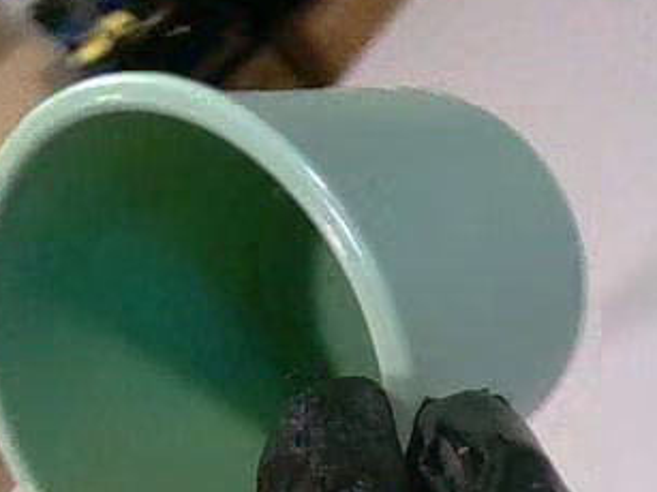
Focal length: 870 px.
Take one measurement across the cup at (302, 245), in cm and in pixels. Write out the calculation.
True span ~ 9.5 cm
Edges: (2, 451), (493, 115)
Apparent span = sqrt((493 - 2)**2 + (451 - 115)**2) = 595 px
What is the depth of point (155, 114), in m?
0.121
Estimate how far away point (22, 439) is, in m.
0.133
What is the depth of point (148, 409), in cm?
15.2
